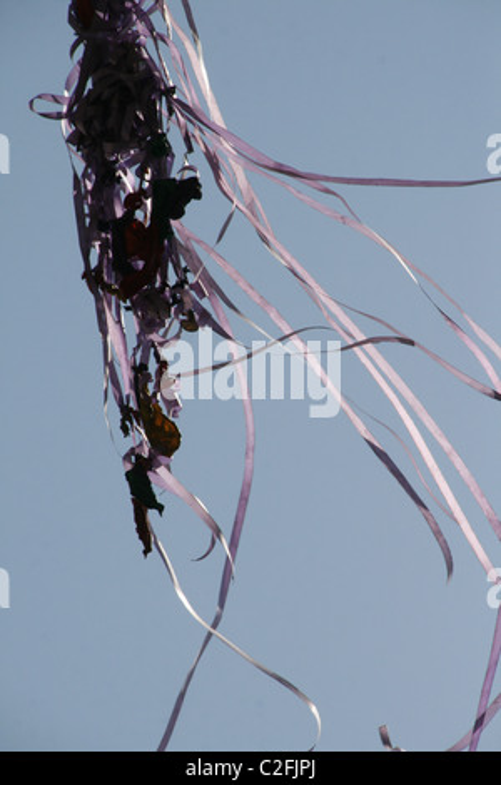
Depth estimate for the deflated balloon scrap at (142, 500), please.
I'd estimate 119.2 cm.
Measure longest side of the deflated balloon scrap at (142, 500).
Somewhere around 8.5 cm.
